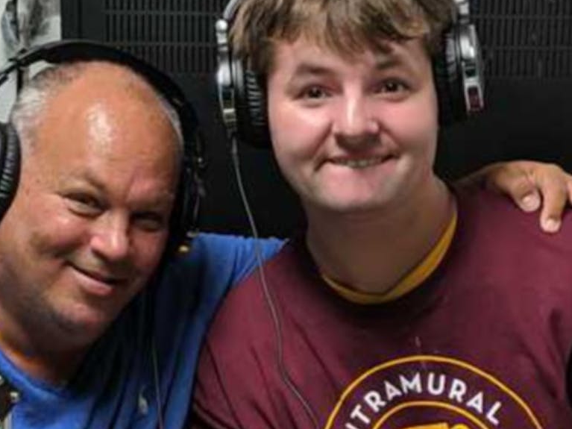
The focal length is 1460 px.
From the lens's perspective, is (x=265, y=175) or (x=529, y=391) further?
(x=265, y=175)

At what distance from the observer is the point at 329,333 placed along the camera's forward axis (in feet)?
4.76

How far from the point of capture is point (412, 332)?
142cm

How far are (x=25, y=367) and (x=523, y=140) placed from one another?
59 cm

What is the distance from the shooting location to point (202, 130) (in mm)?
1617

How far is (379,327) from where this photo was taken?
1433 mm

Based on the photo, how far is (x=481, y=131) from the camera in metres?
1.62

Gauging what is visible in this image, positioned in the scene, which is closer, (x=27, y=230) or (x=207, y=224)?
(x=27, y=230)

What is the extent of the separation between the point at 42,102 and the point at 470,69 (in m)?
0.42

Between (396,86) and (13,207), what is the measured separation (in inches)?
15.1

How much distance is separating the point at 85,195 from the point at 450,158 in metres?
0.45

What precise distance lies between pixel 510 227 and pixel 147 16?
0.46 metres

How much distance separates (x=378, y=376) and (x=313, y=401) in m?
0.07

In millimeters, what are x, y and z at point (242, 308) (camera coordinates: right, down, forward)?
(-46, 97, 1515)

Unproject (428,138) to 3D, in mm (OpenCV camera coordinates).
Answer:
(132, -71, 1368)

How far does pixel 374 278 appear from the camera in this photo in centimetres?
145

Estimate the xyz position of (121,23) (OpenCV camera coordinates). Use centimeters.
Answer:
(-18, -21, 159)

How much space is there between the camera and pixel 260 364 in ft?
4.84

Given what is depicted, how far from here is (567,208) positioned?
4.77ft

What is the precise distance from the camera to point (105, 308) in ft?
4.62

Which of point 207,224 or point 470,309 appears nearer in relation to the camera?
point 470,309
